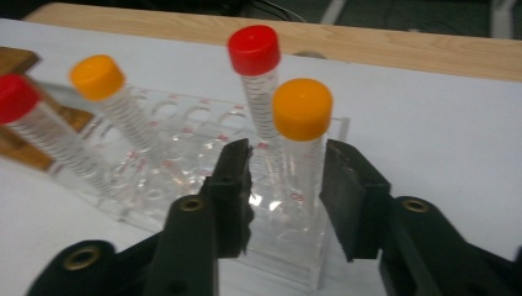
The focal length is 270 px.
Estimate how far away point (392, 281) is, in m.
0.07
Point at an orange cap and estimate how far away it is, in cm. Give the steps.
Position in the image: (303, 100)
Edges: (302, 79), (302, 139)
Span in pixels = 139 - 79 = 60 px
Real span: about 2.1 cm
Depth = focal length * real span / span in pixels = 270 * 2.1 / 60 = 9.4 cm
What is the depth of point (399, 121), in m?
0.23
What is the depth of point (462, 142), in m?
0.21
